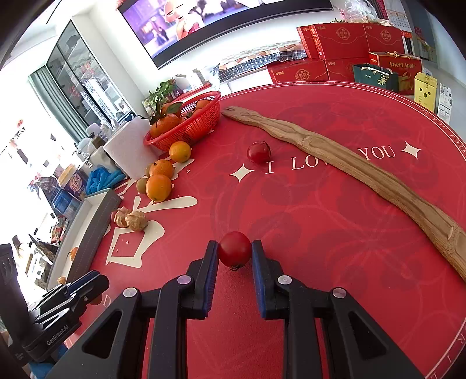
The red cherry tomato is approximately 2.3 centimetres in width.
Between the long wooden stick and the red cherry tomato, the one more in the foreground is the red cherry tomato.
